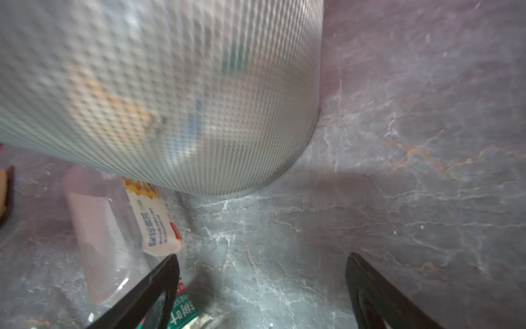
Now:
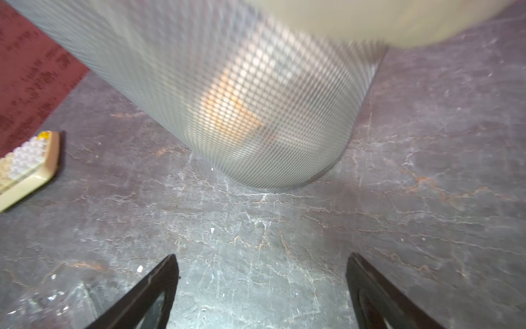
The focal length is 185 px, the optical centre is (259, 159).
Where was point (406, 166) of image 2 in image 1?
[390, 137]
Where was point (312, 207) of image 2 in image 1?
[282, 209]
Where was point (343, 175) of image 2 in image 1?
[315, 161]
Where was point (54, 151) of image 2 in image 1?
[2, 190]
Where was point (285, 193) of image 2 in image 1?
[249, 195]
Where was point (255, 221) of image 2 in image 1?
[216, 237]
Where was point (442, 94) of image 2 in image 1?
[422, 41]
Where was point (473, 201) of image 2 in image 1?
[479, 166]
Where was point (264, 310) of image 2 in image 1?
out of view
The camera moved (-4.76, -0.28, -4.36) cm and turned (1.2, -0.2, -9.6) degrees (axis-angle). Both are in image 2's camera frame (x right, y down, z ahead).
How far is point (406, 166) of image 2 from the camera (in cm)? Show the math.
Match in image 1: (390, 137)
Lens distortion: small
Without the rotation = (390, 137) rotated by (-1.2, 0.2, 9.6) degrees = (392, 163)
Shift in x = 392 - 406 = -14 px
Pixels from centre = 392 - 259 = 133 px
Depth = (focal length * move right - pixels from centre * move ahead) / shift = (185 * (-4.76) - 133 * (-4.36)) / (-14) = (-880.6 - (-579.88)) / (-14) = -300.72 / (-14) = 21.5 cm
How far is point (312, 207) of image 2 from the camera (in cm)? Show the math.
Match in image 1: (282, 209)
Lens distortion: small
Without the rotation = (282, 209) rotated by (-1.2, 0.2, 9.6) degrees = (274, 216)
Shift in x = 274 - 312 = -38 px
Pixels from centre = 274 - 259 = 15 px
Depth = (focal length * move right - pixels from centre * move ahead) / shift = (185 * (-4.76) - 15 * (-4.36)) / (-38) = (-880.6 - (-65.4)) / (-38) = -815.2 / (-38) = 21.5 cm
